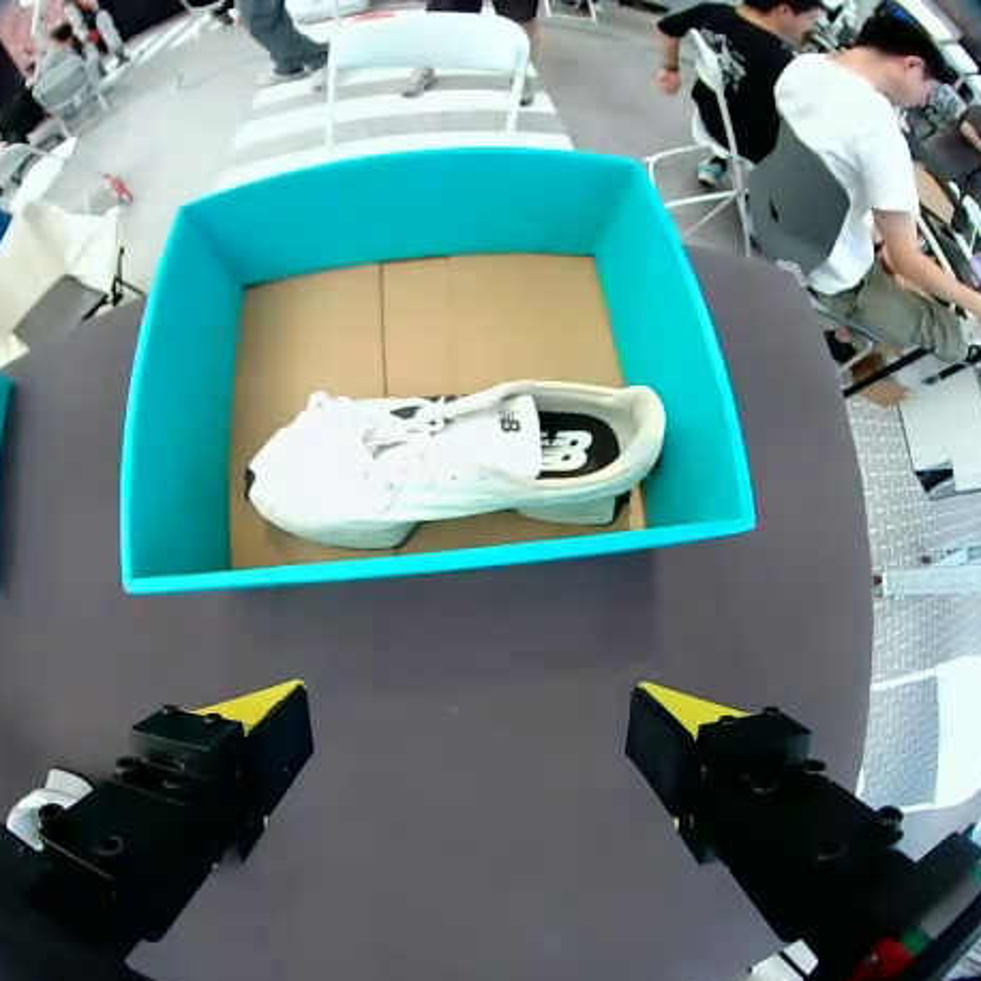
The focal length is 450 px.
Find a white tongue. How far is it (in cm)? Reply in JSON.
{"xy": [500, 438], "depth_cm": 25.8}
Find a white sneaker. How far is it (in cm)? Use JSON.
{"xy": [358, 472], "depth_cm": 26.8}
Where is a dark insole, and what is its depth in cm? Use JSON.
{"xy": [577, 440], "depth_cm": 31.6}
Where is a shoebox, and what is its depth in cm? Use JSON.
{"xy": [433, 273], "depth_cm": 37.4}
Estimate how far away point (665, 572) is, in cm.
36.1
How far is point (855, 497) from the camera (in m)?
0.382
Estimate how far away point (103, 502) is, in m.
0.344
